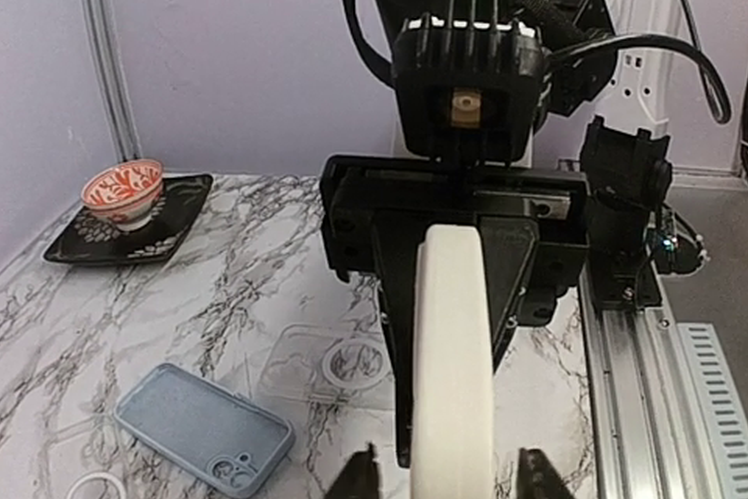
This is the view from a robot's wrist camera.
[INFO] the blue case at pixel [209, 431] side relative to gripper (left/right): left
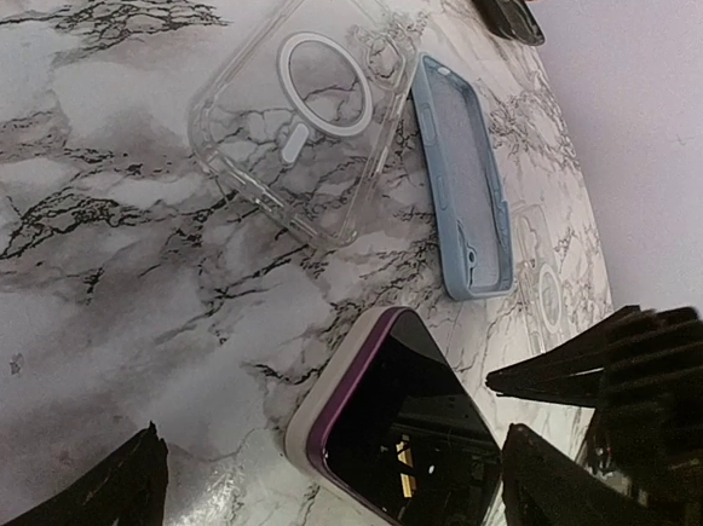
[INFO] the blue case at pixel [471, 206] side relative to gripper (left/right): right
